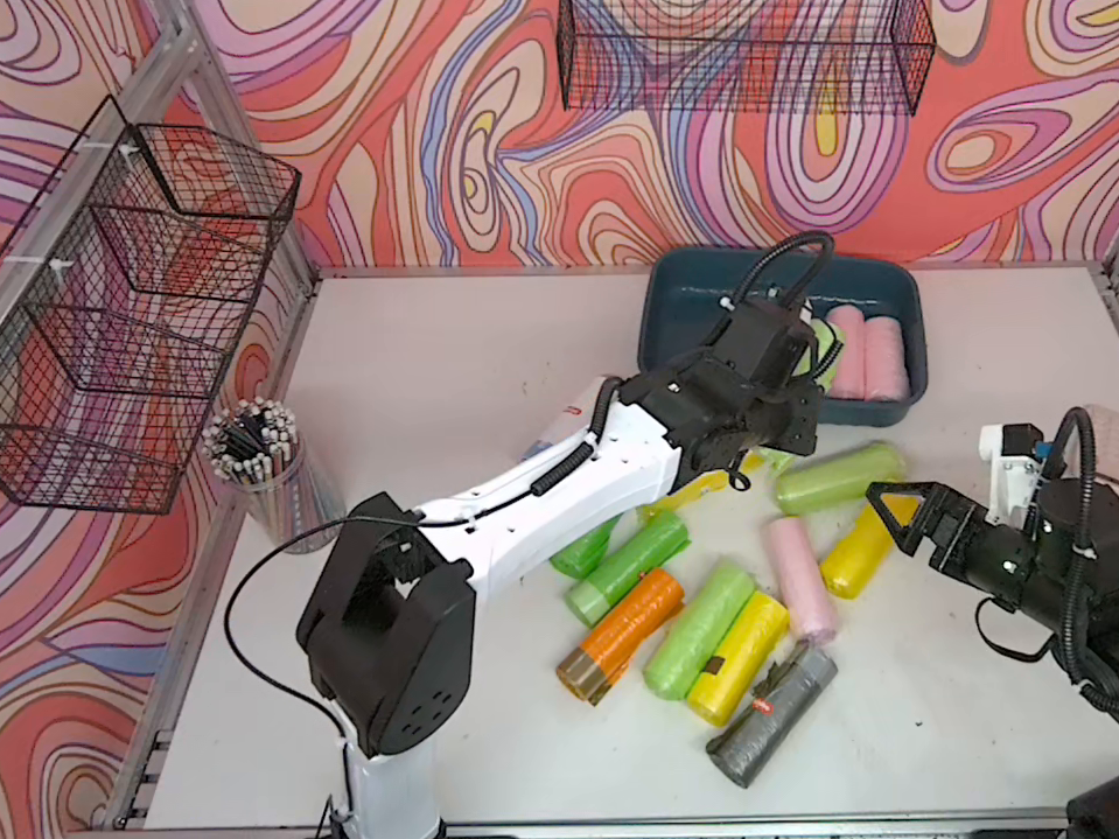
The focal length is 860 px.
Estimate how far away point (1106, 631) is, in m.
0.609
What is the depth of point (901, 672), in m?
0.869
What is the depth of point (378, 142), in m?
1.095
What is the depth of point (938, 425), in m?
1.053
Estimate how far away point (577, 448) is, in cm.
54.5
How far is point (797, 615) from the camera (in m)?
0.868
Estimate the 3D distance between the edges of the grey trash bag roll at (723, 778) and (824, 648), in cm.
15.3
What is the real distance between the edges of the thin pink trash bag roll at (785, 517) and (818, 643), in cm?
13.7
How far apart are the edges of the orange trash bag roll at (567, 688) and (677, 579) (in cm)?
15.1
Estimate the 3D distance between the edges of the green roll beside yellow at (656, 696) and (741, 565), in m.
0.153
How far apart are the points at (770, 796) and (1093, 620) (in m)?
0.356
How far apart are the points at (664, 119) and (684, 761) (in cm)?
73.6
